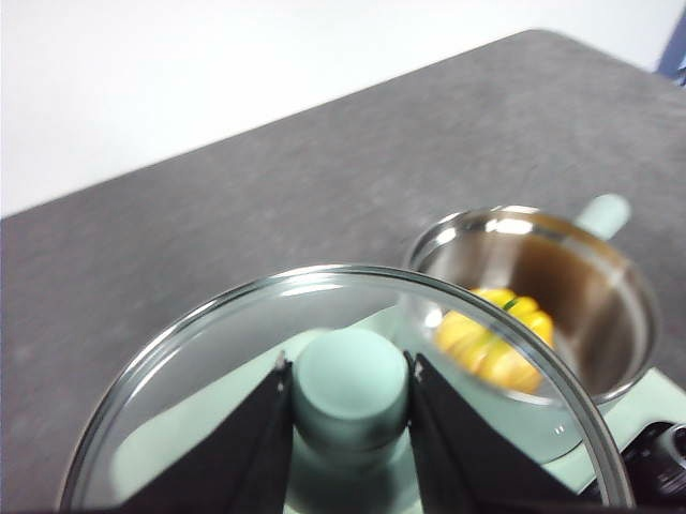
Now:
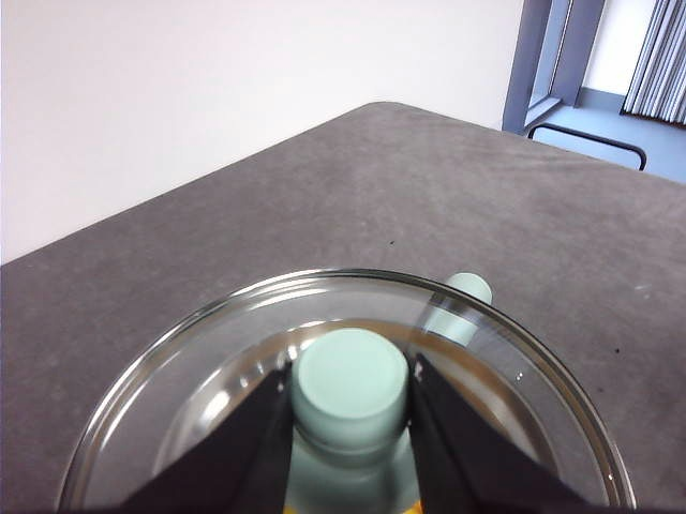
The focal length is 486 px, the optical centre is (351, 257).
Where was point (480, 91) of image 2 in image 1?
[643, 27]
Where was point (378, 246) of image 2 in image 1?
[522, 168]
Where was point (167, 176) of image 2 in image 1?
[348, 81]
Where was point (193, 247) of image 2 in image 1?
[367, 146]
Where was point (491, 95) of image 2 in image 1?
[653, 33]
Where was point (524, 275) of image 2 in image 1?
[651, 214]
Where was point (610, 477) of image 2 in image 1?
moved
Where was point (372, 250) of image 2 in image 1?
[516, 170]
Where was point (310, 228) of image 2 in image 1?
[463, 144]
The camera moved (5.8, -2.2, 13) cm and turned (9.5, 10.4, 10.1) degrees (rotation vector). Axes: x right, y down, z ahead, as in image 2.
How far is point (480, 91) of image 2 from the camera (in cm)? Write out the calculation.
Match in image 1: (643, 27)
Lens distortion: small
Without the rotation = (643, 27) rotated by (-9.5, -10.4, -10.1) degrees = (489, 99)
Parallax in x = 489 − 480 = 9 px, too small to triangulate
Depth ≈ 124.4 cm
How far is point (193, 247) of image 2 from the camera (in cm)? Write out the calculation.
Match in image 1: (367, 146)
Lens distortion: small
Without the rotation = (367, 146) rotated by (-9.5, -10.4, -10.1) degrees = (267, 234)
Parallax in x = 267 − 193 = 74 px
Pixels from centre = 267 − 351 = -84 px
Depth = (focal length × move right − pixels from centre × move ahead) ÷ parallax = (486 × 5.8 − (-84) × 13) ÷ 74 = (2818.8 − (-1092)) ÷ 74 = 3910.8 ÷ 74 = 52.8 cm
